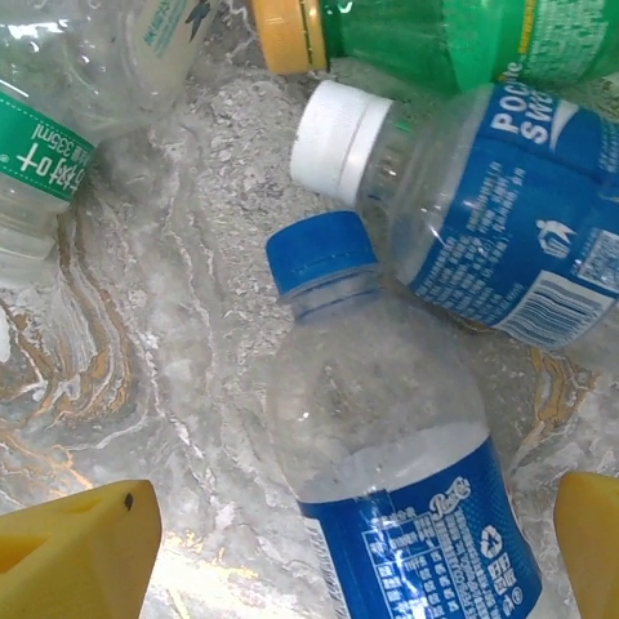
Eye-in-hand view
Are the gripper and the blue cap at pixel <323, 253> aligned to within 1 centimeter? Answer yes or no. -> no
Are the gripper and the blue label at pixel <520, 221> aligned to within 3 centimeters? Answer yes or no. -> no
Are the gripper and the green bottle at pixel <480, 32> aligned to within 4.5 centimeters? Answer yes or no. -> no
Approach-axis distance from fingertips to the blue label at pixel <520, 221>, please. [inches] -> approximately 1.6 inches
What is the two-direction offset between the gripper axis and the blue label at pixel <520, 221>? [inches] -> right by 1.4 inches; up by 1.7 inches
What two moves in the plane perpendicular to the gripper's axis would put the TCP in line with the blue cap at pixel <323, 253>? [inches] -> left by 0.3 inches; up by 1.1 inches
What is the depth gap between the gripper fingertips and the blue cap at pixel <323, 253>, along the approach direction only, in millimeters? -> approximately 60 millimeters
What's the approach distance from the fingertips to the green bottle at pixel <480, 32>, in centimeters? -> approximately 7.5 centimeters
